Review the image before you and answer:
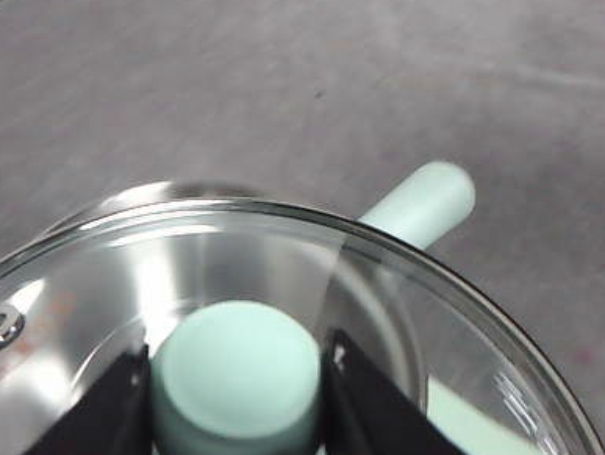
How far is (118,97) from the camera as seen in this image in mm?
524

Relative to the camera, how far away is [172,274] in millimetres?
189

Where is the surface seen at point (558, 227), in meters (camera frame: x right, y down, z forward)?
(0.166, -0.001, 0.481)

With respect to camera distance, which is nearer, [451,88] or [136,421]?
[136,421]

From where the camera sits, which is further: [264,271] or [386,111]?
[386,111]

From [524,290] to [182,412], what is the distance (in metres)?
0.379

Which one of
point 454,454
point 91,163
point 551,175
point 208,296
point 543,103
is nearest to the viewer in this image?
point 454,454

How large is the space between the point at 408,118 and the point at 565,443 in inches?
15.63

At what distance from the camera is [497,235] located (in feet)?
1.553

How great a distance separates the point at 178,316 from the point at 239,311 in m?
0.043

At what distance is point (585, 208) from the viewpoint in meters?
0.493

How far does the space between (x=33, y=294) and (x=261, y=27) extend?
0.463 m

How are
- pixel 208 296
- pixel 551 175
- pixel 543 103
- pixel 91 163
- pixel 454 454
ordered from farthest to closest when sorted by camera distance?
pixel 543 103 > pixel 551 175 > pixel 91 163 > pixel 208 296 > pixel 454 454

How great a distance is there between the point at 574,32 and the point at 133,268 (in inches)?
21.42

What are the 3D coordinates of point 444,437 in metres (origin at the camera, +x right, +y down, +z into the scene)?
(0.017, 0.025, 0.088)

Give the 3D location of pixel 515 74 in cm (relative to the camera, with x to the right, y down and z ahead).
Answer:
(16.8, -12.3, 57.9)

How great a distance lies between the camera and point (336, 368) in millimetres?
107

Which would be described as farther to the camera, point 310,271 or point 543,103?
point 543,103

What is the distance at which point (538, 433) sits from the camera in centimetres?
16.7

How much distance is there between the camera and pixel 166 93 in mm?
532

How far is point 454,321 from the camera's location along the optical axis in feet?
0.607

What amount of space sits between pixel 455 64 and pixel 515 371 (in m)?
0.445

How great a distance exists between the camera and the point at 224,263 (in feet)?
0.627
